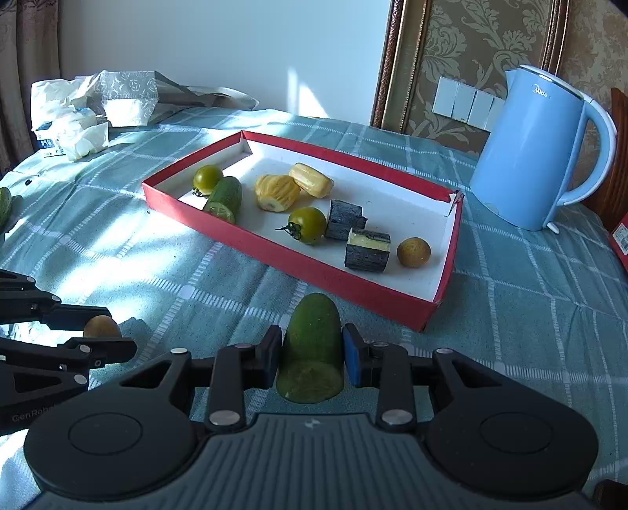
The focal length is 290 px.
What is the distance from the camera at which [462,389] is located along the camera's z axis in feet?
0.204

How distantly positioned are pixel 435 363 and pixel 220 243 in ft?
0.759

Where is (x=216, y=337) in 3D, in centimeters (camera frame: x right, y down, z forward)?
(-6.8, 5.5, 20.0)

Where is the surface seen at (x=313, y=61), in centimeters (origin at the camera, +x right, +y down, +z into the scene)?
(0.4, -50.5, 61.8)

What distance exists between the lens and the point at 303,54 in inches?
23.98

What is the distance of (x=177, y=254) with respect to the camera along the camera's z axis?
0.837 ft

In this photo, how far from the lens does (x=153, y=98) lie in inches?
18.23

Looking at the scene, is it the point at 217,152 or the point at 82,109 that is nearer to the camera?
the point at 217,152

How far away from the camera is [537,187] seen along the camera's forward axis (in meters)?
0.318

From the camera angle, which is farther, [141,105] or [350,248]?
[141,105]

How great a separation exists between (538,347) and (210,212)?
340mm

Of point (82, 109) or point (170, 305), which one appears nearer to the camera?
point (170, 305)

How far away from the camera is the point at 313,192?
12.01 inches

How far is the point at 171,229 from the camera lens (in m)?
0.280

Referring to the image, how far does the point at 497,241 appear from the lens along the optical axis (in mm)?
321

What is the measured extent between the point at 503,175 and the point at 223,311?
0.403m

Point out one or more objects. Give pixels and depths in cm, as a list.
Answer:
- red tray (314, 267): 22.0 cm
- blue kettle (537, 157): 29.8 cm
